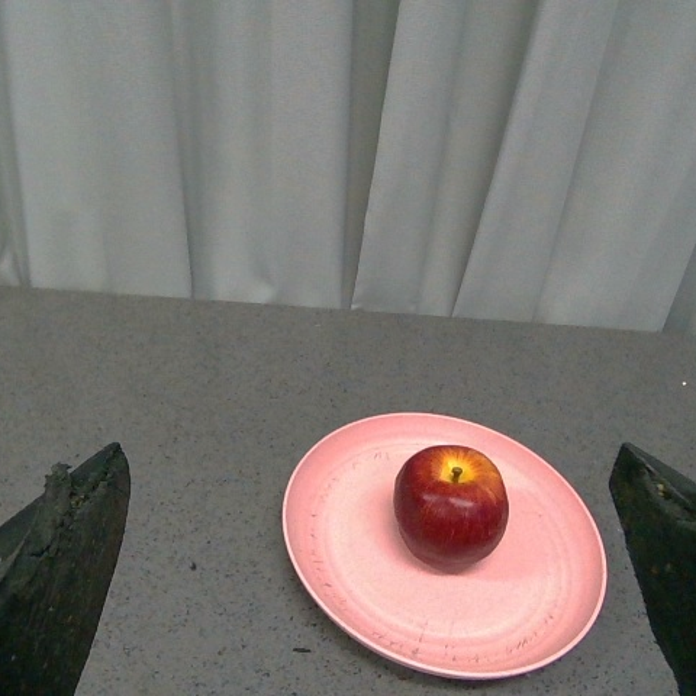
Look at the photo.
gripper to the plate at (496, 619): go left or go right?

right

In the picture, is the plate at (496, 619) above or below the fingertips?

below

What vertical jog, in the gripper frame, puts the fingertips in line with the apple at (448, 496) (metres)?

down by 0.196

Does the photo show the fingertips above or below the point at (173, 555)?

above

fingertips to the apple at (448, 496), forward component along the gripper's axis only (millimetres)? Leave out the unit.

197

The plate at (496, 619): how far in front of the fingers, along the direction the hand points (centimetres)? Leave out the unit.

15.9

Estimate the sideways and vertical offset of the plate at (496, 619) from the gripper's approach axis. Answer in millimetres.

right by 110, then down by 268

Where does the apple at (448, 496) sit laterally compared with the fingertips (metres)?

right by 0.078

